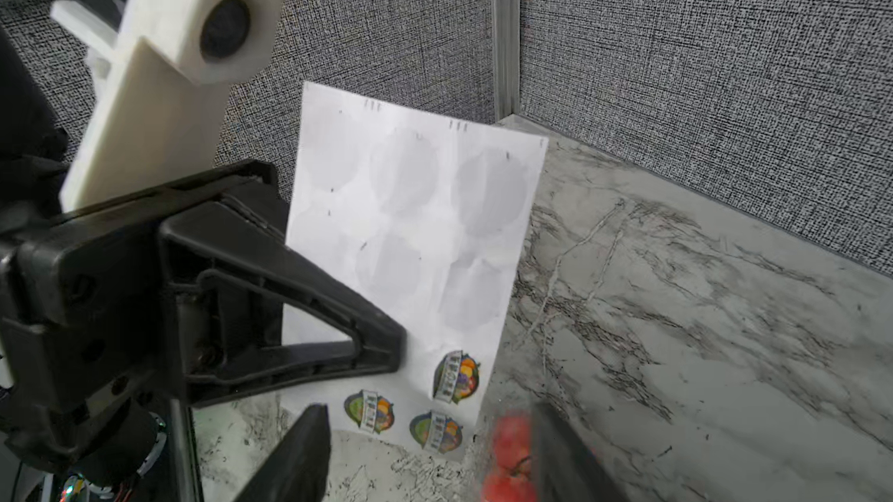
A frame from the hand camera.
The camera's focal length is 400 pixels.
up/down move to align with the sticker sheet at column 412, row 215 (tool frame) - Up 1.2 in.
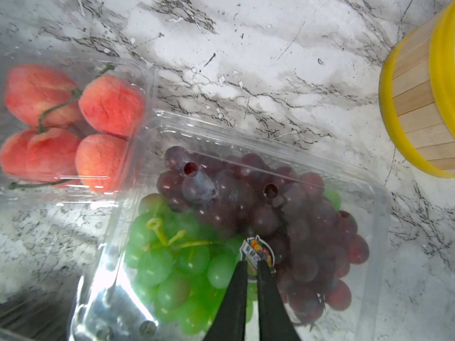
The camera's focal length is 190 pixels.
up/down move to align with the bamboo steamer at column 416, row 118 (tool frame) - Up 1.7 in.
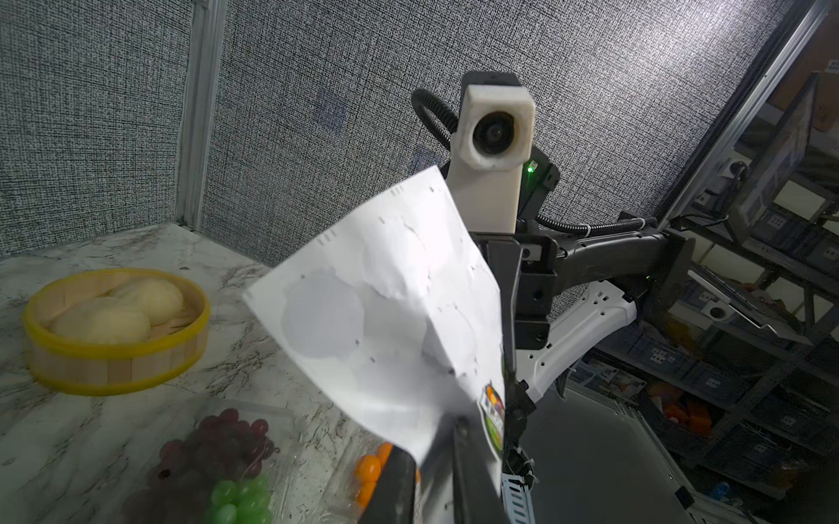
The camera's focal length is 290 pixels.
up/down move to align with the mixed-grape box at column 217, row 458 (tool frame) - Down 7.0 in.
